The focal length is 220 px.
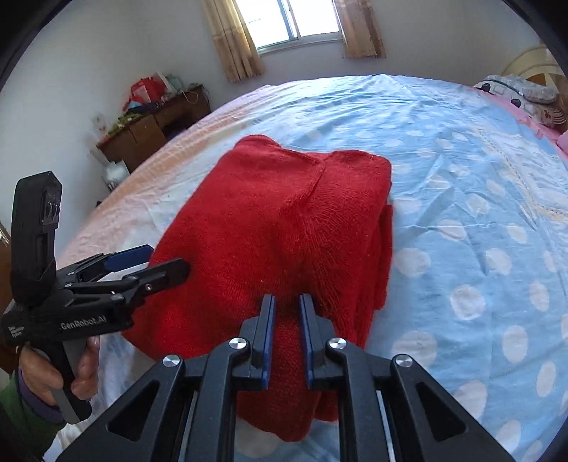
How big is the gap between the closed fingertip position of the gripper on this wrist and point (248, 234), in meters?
0.055

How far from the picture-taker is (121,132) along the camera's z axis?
1.166 m

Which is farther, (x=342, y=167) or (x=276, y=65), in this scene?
(x=276, y=65)

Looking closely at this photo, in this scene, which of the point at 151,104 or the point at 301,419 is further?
the point at 151,104

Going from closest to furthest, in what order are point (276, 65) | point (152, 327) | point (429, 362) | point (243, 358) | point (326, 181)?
point (243, 358)
point (429, 362)
point (152, 327)
point (326, 181)
point (276, 65)

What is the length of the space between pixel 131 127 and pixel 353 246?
6.040 feet

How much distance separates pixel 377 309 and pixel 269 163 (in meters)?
0.172

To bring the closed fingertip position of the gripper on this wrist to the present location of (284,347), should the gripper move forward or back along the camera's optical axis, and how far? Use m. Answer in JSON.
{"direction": "back", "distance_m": 0.026}

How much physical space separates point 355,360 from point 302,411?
48 mm

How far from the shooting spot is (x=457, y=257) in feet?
0.442

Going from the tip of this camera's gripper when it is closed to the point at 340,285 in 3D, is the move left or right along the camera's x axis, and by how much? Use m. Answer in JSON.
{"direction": "right", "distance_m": 0.027}

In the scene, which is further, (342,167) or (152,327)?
(342,167)

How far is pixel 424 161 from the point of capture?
22.4 centimetres

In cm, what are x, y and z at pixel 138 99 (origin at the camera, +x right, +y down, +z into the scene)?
(-146.5, -144.6, 144.6)

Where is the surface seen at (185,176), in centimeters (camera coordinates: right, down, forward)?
(-19.1, -13.0, 37.0)

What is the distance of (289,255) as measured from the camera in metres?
0.125

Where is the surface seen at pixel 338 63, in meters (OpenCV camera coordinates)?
(0.471, -1.612, 1.406)

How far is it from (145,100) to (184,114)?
0.483m

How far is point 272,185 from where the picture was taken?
184mm

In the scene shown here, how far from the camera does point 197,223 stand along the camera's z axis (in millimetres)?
171

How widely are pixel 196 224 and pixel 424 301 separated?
18.3 centimetres

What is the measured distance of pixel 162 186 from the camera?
37.0 cm

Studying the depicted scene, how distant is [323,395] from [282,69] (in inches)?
89.38

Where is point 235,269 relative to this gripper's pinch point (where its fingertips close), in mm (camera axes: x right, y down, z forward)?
(-33, -21, 6)

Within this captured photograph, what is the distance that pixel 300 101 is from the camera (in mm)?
561

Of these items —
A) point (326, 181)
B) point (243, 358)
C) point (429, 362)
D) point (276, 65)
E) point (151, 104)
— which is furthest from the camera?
point (276, 65)

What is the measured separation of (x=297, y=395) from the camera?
87mm
